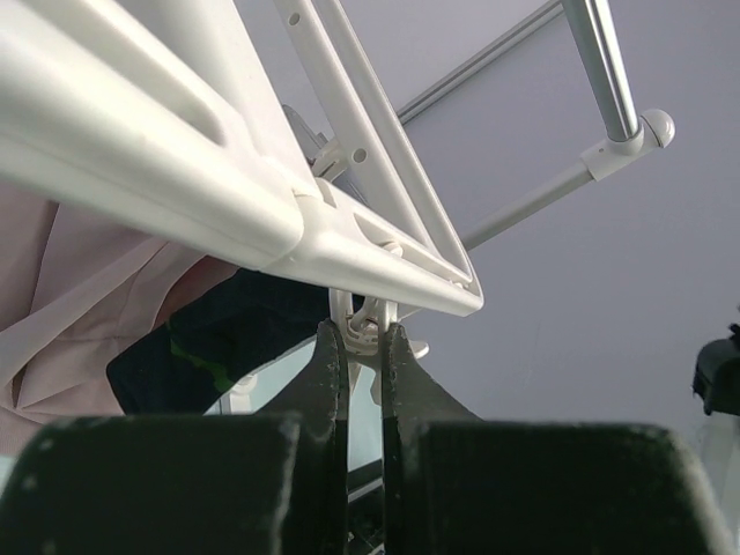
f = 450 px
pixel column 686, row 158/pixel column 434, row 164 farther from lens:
Pixel column 434, row 164.
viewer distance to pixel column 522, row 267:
0.905 m.
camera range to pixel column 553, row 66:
0.923 m.
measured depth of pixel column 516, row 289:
0.905 m.
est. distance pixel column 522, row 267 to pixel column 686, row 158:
0.329 m.
